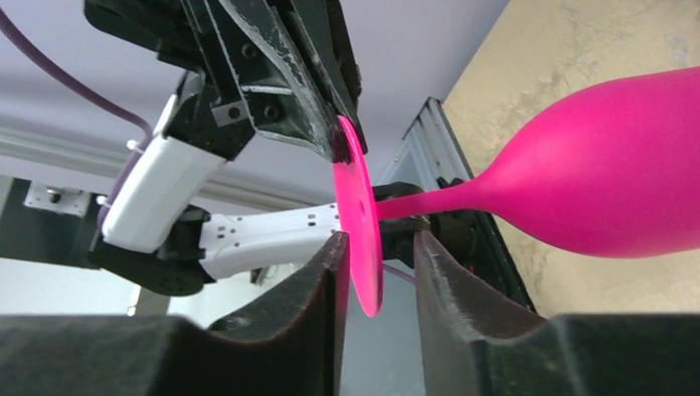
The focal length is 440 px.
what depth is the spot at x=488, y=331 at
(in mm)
It's 65 mm away.
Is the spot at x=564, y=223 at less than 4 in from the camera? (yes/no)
no
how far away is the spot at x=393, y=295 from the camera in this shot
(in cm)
71.1 cm or so.
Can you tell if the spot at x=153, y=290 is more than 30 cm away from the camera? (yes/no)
yes
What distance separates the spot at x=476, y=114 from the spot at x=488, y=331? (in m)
roughly 0.592 m
